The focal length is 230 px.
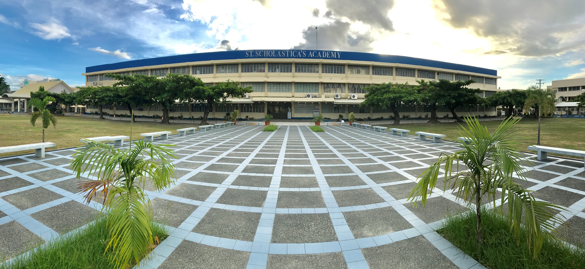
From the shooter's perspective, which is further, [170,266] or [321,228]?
[321,228]

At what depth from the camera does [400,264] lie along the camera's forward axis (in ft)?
10.7

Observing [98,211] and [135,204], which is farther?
[98,211]

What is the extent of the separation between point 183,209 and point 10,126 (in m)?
26.9

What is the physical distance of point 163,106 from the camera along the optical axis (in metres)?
32.0

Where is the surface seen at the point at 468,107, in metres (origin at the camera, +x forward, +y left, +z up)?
(31.70, -23.81, 3.68)

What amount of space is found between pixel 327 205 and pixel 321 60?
1538 inches

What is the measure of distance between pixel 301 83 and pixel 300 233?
39.4 meters

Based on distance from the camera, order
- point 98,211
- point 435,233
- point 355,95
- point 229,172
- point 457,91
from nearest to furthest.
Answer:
1. point 435,233
2. point 98,211
3. point 229,172
4. point 457,91
5. point 355,95

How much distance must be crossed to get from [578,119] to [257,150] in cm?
5209

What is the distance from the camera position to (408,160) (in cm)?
975

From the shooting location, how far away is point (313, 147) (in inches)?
540

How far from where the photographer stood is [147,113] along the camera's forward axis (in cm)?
4712

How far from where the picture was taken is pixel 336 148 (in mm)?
13094

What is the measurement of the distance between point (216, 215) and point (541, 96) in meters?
25.6

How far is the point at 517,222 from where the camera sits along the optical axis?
2.50 metres

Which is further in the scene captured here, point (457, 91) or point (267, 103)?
point (267, 103)

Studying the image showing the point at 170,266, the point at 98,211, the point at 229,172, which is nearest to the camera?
the point at 170,266

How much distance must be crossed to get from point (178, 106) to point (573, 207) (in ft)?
159

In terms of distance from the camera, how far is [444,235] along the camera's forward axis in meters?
3.92

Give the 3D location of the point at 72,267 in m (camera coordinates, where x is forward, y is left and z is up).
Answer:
(2.88, 2.69, -1.63)

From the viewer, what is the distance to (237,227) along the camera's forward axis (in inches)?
166

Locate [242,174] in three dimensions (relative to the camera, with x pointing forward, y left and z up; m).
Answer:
(7.61, 1.62, -1.31)
